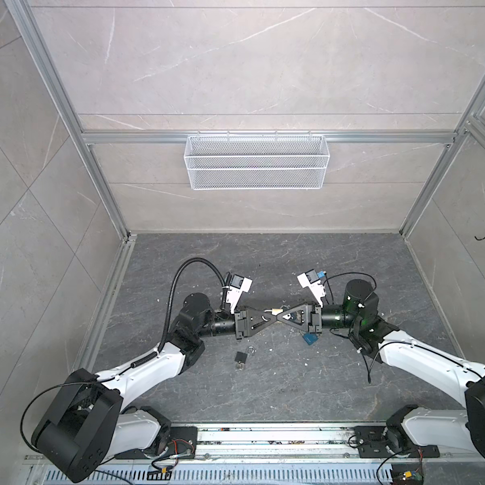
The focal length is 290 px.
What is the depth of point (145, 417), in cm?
62.6
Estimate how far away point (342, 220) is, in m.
1.228
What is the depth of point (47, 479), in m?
0.705
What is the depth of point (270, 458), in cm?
73.9
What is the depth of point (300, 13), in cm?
71.0
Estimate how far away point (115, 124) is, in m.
0.921
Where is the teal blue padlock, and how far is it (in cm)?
(309, 338), 91.9 cm
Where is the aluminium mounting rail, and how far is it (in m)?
(265, 442), 0.764 m
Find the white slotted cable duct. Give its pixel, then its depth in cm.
(104, 474), 71.0 cm
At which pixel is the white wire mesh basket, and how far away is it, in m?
(207, 167), 0.956 m
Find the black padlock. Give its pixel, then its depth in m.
(241, 357), 0.891 m
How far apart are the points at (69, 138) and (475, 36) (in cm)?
116.1
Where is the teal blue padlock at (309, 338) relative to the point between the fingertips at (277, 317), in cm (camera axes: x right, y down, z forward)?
11.8, 10.8, 19.9
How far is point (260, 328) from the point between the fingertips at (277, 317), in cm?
5.1
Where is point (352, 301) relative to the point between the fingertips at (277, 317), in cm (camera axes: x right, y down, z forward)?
15.3, -5.0, -8.7
